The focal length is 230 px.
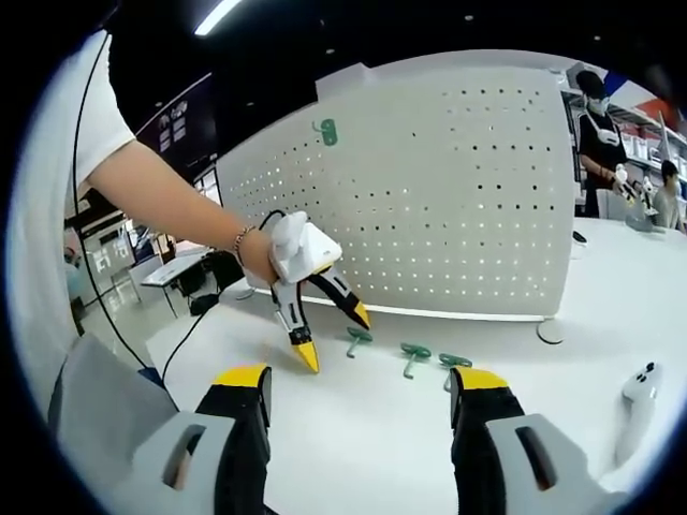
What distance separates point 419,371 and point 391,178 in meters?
0.262

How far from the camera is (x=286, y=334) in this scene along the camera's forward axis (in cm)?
38.5

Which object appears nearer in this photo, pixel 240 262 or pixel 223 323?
pixel 240 262

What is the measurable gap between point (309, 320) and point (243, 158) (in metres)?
0.377

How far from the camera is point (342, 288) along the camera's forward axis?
34.2cm

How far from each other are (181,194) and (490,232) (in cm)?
40.1

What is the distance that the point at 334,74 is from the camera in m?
2.263

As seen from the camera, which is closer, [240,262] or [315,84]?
[240,262]

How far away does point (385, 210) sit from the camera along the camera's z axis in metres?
0.325

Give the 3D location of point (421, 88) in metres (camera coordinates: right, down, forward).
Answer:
(0.085, -0.231, 0.225)

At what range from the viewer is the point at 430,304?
35.3 cm

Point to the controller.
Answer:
[636, 399]

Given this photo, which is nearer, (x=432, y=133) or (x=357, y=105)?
(x=432, y=133)

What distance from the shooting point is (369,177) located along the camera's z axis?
1.034 feet

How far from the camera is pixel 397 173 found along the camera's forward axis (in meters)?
0.294

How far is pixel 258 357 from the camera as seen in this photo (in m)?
0.327

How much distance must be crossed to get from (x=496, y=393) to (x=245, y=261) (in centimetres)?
31.3

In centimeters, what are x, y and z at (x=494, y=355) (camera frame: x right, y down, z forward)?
(18.2, 12.2, 24.3)

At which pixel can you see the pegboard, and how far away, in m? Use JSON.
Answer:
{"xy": [462, 193], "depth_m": 0.264}
